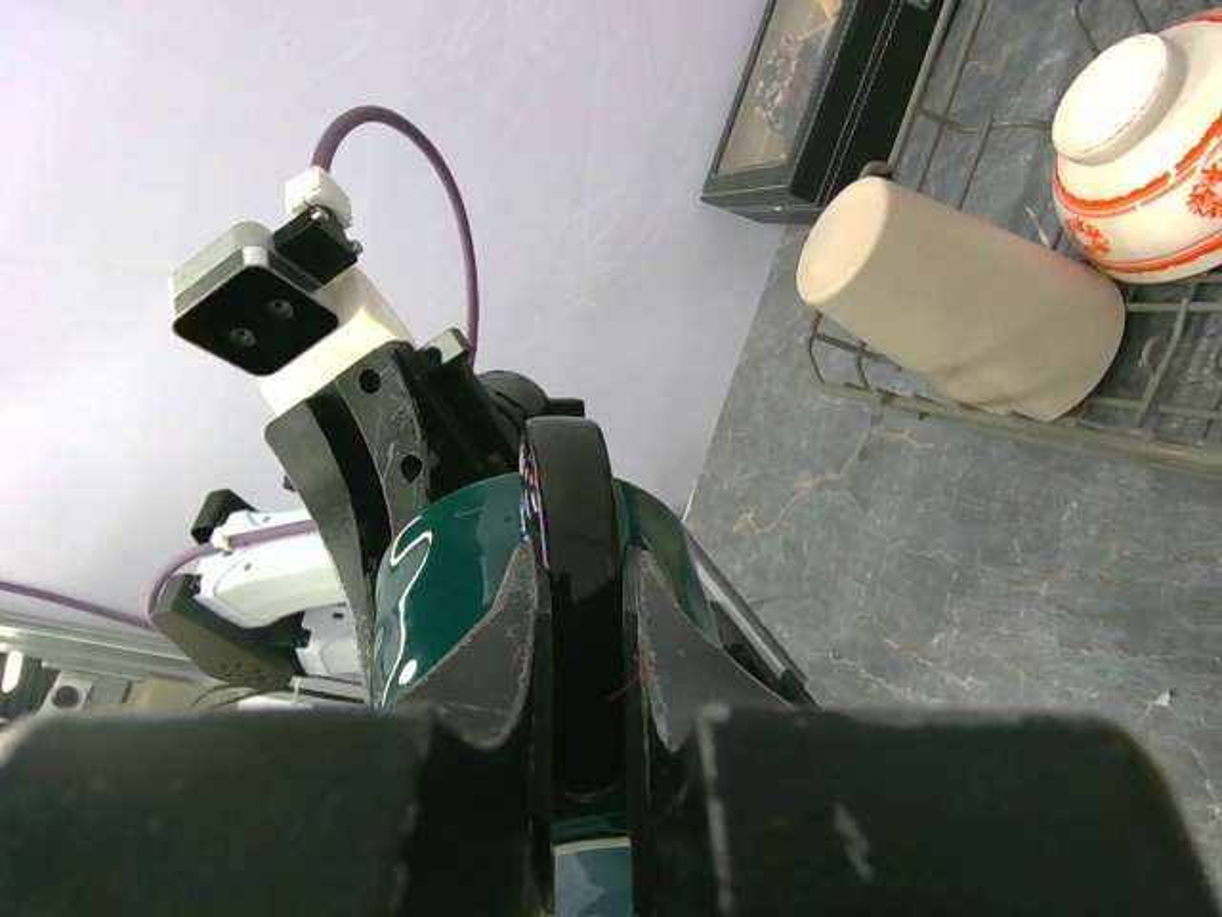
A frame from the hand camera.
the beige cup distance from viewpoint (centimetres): 32
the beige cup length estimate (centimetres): 15
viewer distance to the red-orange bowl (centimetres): 29
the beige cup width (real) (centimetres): 7
